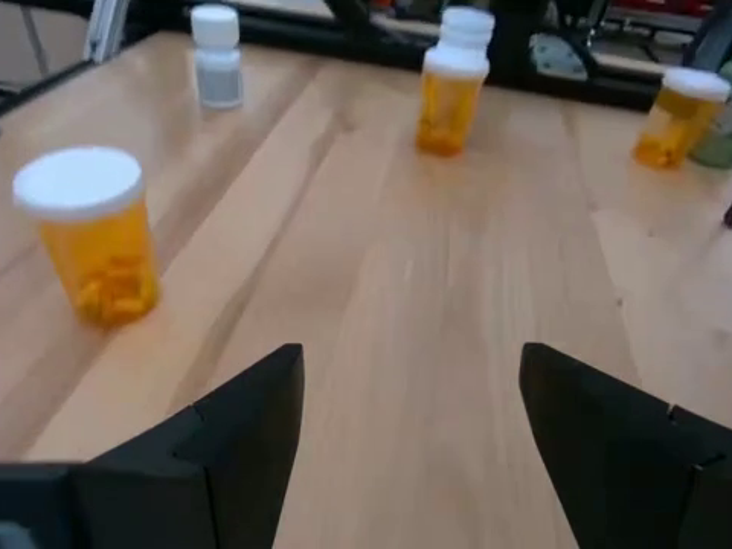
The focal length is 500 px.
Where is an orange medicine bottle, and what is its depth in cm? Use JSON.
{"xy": [455, 61], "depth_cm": 34.1}
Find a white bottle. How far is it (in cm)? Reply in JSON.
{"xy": [217, 81], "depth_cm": 37.7}
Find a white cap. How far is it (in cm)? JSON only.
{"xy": [78, 185], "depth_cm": 18.2}
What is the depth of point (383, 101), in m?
0.440
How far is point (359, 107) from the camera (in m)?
0.423
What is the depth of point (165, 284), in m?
0.241
